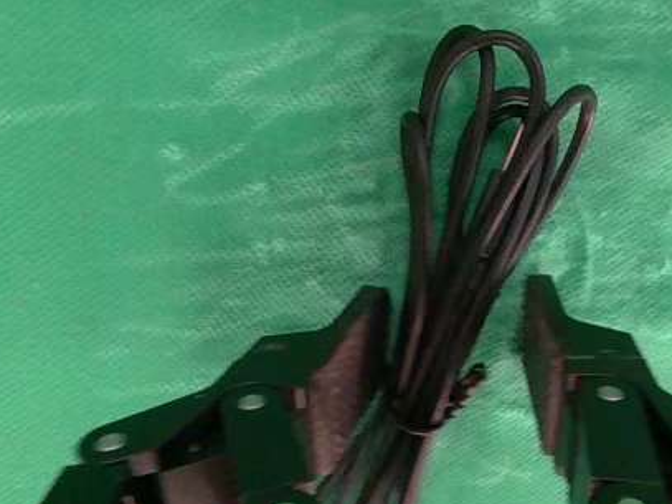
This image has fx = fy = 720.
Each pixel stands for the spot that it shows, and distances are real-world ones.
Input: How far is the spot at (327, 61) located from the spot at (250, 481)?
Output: 9 cm
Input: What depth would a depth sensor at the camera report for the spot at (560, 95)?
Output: 15 cm
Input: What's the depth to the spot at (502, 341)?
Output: 16 cm
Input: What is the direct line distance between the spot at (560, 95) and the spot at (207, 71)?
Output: 7 cm
